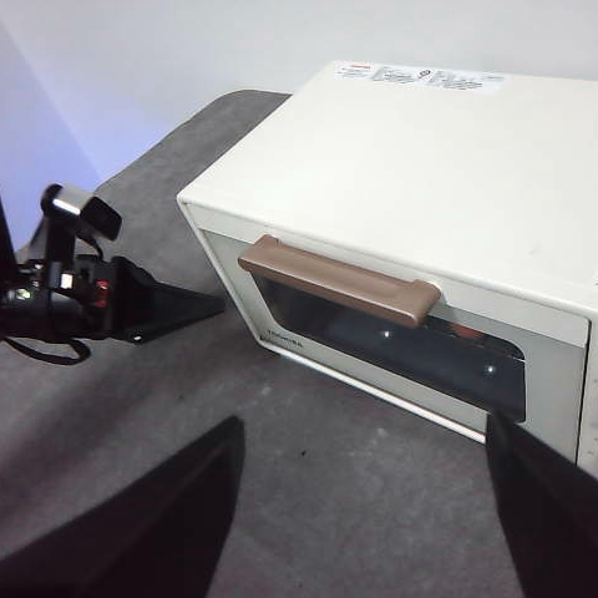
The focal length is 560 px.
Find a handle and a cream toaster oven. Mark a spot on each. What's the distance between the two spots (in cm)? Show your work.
Handle: at (401, 302), depth ≈ 30.9 cm
Cream toaster oven: at (462, 243), depth ≈ 31.0 cm
Offset across the image ≈ 4.7 cm
Depth offset = 31.0 − 30.9 = 0.1 cm
Straight-line distance = √(offset across the image² + depth offset²) = √(4.7² + 0.1²) = 4.7 cm
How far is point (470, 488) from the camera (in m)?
0.421
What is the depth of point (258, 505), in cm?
44.8
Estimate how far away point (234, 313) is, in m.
0.602
